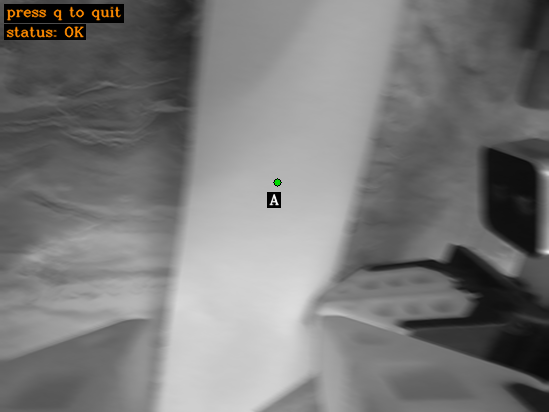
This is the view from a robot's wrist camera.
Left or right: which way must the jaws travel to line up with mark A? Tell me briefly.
Right, as far as I can tell.

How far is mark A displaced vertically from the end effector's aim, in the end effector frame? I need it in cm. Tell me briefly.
Should be 0.4 cm up.

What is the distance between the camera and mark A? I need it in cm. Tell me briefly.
Depth: 14.9 cm.

